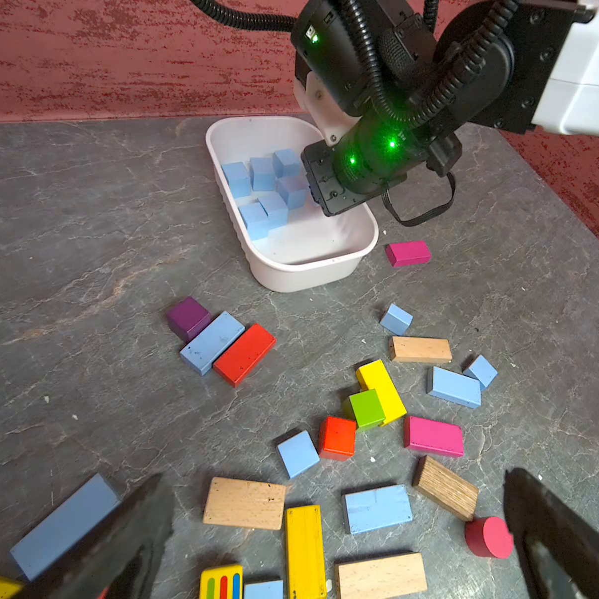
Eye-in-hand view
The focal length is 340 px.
In the pointing direction, the distance still to close between the jaws and the pink block at (434, 438) is 0.187 metres.
Between the blue cube at (237, 175) and the purple cube at (187, 319), the end effector is closest to the purple cube.
Horizontally, the pink block at (434, 438) is offset from the gripper to the right.
